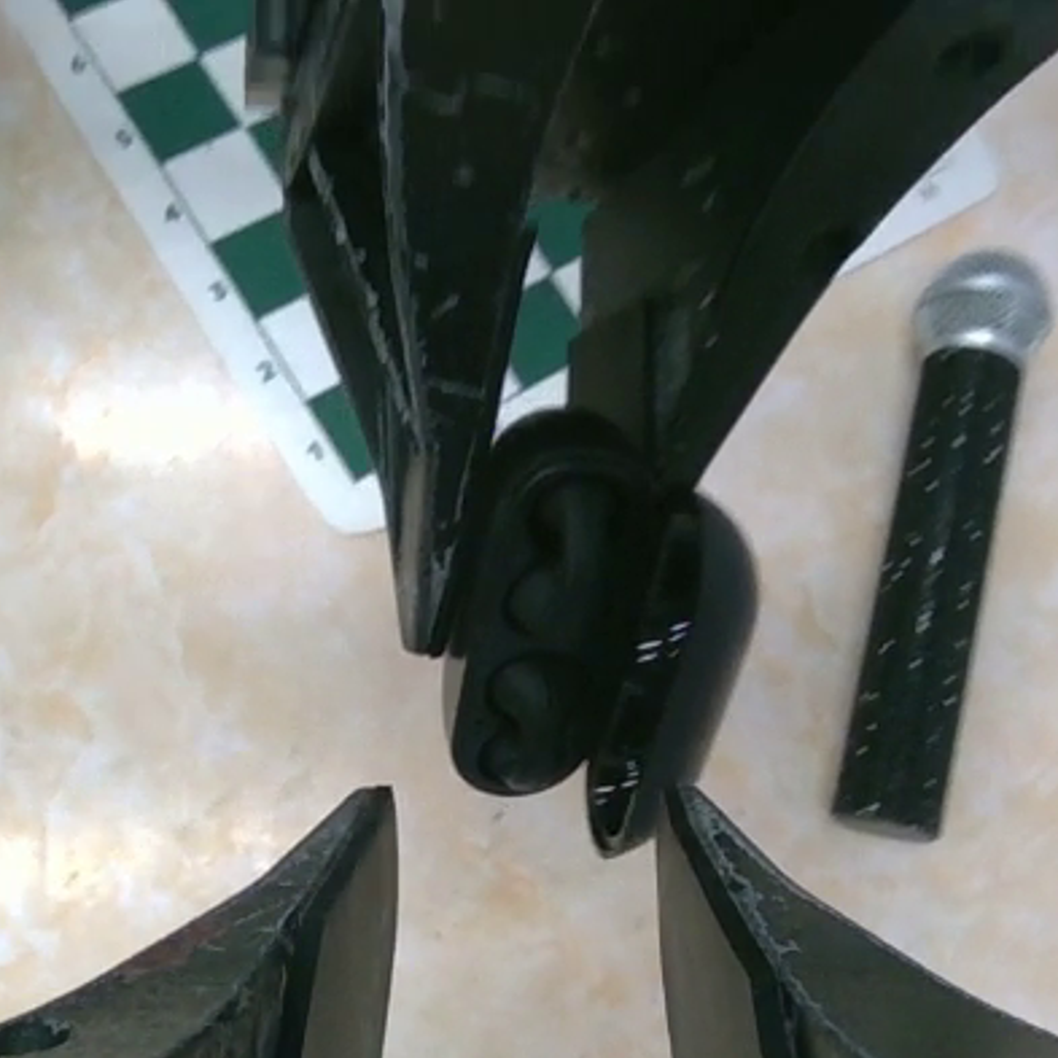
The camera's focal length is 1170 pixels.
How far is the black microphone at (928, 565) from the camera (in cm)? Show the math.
Actual size ≈ 22.4 cm
Endpoints: (871, 830), (997, 252)
Size in pixels = √((997 − 871)² + (830 − 252)²) = 592 px
Depth = focal length × actual size ÷ size in pixels = 1170 × 22.4 ÷ 592 = 44.3 cm
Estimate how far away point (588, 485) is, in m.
0.160
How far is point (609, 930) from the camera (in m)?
0.411
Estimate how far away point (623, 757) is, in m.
0.179
